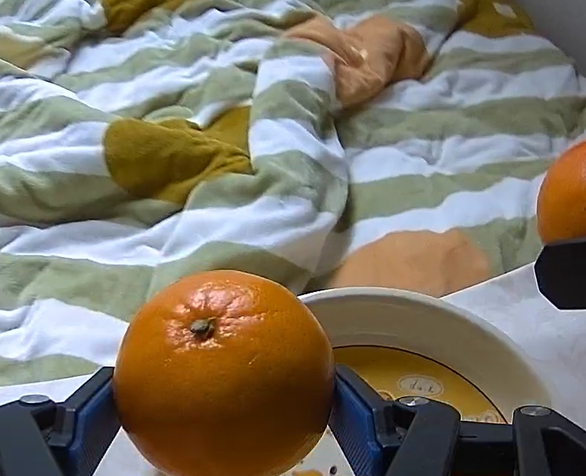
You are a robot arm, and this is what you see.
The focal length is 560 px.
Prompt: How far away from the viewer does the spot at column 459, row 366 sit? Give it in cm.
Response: 27.4

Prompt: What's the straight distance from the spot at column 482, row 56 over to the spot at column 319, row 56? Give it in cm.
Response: 29.8

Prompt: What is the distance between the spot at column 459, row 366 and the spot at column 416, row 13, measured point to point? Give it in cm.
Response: 74.3

